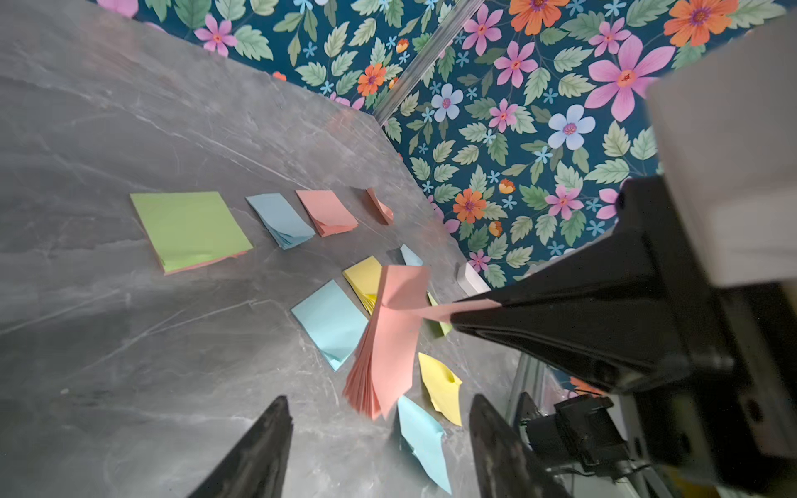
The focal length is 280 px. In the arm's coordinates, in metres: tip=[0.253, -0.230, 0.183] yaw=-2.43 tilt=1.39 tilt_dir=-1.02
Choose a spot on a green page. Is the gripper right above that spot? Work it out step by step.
Green page: at (192, 229)
Going straight down, the gripper lands at: (213, 495)
Error right in the picture ≈ -0.102 m
Error up in the picture ≈ 0.167 m
Picture right, in the arm's axes = (cos(yaw), sin(yaw)) = (cos(-2.43), sin(-2.43)) = (-0.757, -0.653)
Picture up, in the arm's axes = (-sin(yaw), cos(yaw)) = (0.653, -0.757)
Move = error right * picture right + error up * picture up = -0.102 * (-0.757, -0.653) + 0.167 * (0.653, -0.757) = (0.186, -0.060) m
Goal = tip + move = (0.253, -0.230) + (0.186, -0.060) = (0.439, -0.290) m
Distance to move = sqrt(0.186^2 + (-0.060)^2) = 0.195 m
Lined up (within 0.02 m)? 0.195 >= 0.02, so no
